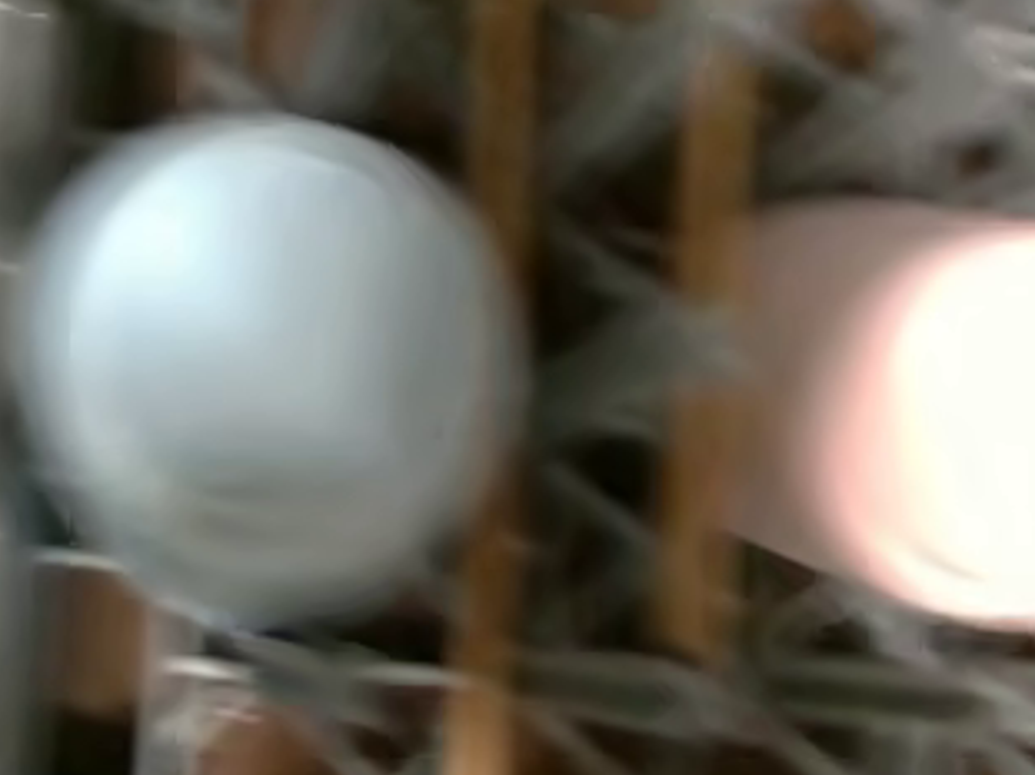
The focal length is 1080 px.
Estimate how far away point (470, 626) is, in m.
0.227
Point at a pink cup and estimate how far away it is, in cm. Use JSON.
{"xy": [1000, 420], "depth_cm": 14.8}
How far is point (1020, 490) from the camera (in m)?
0.149
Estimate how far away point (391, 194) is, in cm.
13.0
